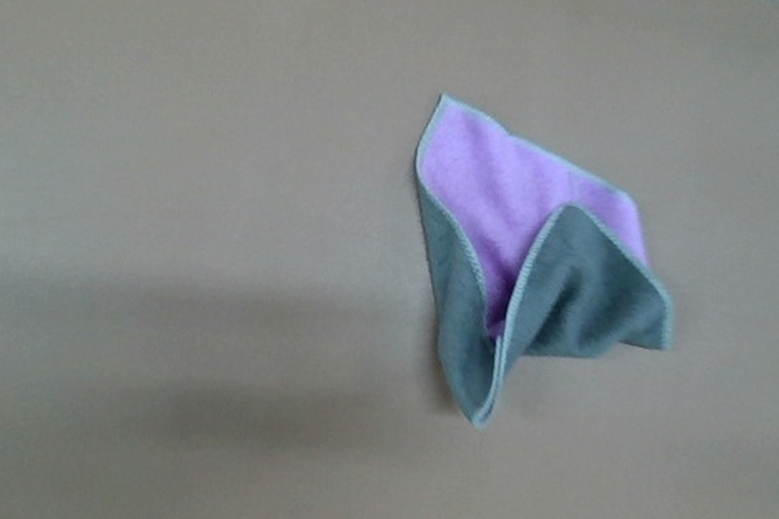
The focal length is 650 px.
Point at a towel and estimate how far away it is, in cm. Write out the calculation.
Position in the image: (536, 245)
Edge pixels: (474, 109), (563, 354)
Span in the image = sqrt((563 - 474)^2 + (354 - 109)^2) = 261 px
True span ≈ 18.5 cm
Distance from the camera = focal length * true span / span in the image = 650 * 18.5 / 261 = 46.1 cm
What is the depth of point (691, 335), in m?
0.469
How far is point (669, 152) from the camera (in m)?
0.468
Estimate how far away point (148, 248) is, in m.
0.443
